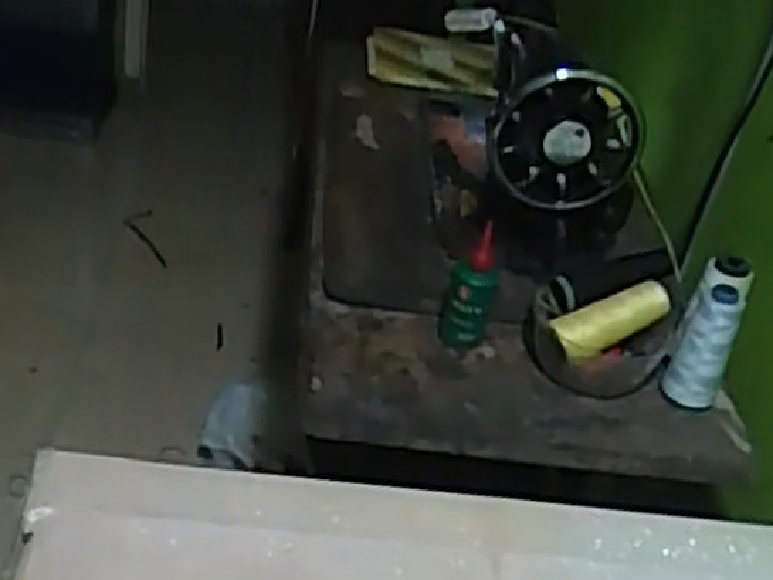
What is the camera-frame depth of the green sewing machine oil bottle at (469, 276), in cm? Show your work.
Edges: (490, 219), (454, 349)
Physical span parallel to the image plane: about 12.0 cm
Apparent span = sqrt((490 - 454)^2 + (349 - 219)^2) = 135 px
Focal length: about 1080 px
Depth = focal length * physical span / apparent span = 1080 * 12.0 / 135 = 96.0 cm
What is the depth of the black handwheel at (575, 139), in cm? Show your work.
Edges: (488, 136), (642, 136)
Physical span parallel to the image plane: about 14.2 cm
Apparent span = 642 - 488 = 154 px
Depth = focal length * physical span / apparent span = 1080 * 14.2 / 154 = 99.6 cm
